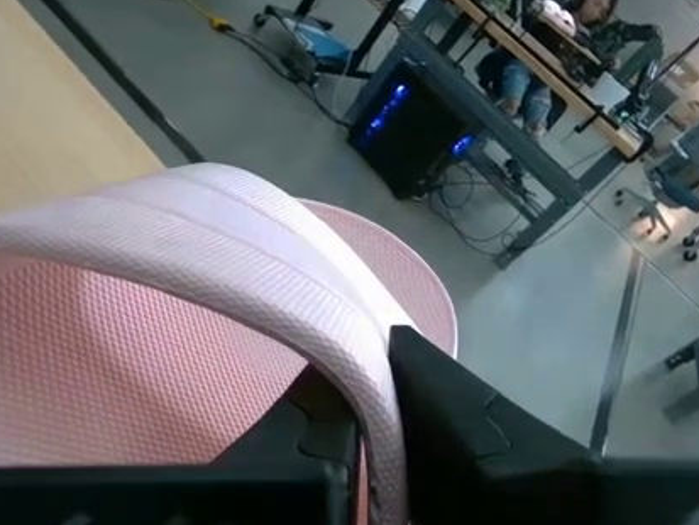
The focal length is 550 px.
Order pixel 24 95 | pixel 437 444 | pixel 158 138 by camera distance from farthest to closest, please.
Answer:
1. pixel 158 138
2. pixel 24 95
3. pixel 437 444

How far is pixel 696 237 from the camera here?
15.073ft

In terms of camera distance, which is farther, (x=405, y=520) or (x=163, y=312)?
(x=163, y=312)

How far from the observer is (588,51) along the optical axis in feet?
8.473

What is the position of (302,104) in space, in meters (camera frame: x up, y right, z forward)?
(0.833, -0.251, 2.859)

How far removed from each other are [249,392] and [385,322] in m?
0.053

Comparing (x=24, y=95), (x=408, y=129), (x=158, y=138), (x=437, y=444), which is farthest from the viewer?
(x=408, y=129)

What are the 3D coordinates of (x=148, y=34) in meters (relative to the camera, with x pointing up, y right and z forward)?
(1.032, -0.913, 2.415)

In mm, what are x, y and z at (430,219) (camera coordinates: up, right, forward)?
(221, 411, 2806)

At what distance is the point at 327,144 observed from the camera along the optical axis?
2717 mm

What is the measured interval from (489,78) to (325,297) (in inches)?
118.19

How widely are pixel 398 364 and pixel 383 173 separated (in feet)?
9.102

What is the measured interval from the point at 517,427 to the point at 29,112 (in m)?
0.198

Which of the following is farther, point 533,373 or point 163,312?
point 533,373

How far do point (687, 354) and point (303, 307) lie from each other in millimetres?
3750

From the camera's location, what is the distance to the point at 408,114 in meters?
2.715

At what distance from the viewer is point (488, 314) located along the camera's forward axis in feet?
8.191

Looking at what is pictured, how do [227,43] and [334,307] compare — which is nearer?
[334,307]

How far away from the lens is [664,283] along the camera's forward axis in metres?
4.312

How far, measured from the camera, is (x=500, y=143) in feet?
8.909

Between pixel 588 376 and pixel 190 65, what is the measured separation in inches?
92.74

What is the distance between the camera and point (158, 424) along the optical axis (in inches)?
5.06

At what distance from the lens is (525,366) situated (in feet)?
7.789
